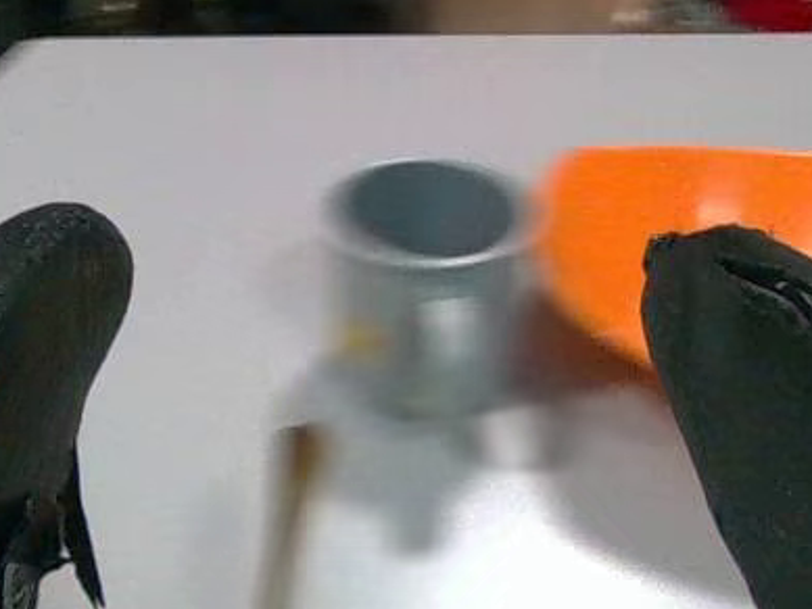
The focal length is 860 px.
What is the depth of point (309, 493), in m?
0.378
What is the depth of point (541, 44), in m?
0.871
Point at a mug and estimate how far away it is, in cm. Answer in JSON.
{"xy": [431, 276], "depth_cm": 37.0}
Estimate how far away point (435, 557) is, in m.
0.350
